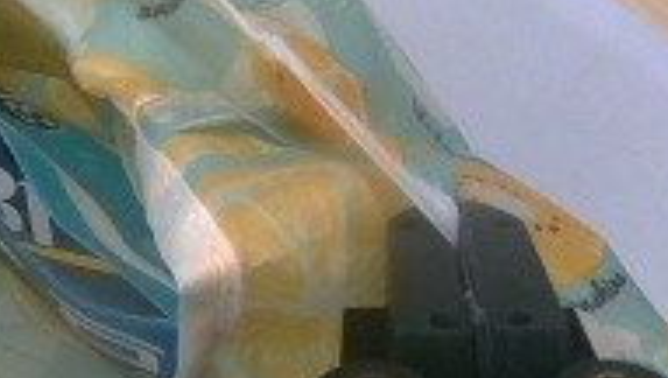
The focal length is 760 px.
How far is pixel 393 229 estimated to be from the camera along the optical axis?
0.121 meters

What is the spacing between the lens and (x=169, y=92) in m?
0.135

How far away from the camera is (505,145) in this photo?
38.9cm

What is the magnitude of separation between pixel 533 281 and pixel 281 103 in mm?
63

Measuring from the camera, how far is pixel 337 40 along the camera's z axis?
6.42 inches

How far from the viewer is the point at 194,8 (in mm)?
136

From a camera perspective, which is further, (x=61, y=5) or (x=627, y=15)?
(x=627, y=15)

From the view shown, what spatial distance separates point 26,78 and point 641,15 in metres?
0.350

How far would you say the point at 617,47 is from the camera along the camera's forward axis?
407 millimetres

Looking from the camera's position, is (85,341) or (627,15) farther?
(627,15)

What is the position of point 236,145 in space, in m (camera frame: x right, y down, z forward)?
(-0.016, -0.007, 0.131)

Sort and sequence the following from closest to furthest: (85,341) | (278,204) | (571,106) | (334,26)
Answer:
(278,204), (334,26), (85,341), (571,106)

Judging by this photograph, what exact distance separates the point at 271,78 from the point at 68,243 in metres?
0.072

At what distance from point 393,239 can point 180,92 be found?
1.91 inches

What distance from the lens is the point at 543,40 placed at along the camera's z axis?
0.412 metres

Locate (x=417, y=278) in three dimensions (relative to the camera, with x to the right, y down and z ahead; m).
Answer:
(0.011, 0.011, 0.095)

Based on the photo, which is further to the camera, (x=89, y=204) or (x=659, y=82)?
(x=659, y=82)

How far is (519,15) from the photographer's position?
0.418 m

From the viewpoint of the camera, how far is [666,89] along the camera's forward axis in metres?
0.397

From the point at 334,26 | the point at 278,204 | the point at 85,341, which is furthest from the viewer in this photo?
the point at 85,341

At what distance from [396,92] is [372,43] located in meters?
0.013

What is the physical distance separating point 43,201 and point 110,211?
0.046 feet

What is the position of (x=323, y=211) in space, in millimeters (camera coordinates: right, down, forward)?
(-1, 4, 126)
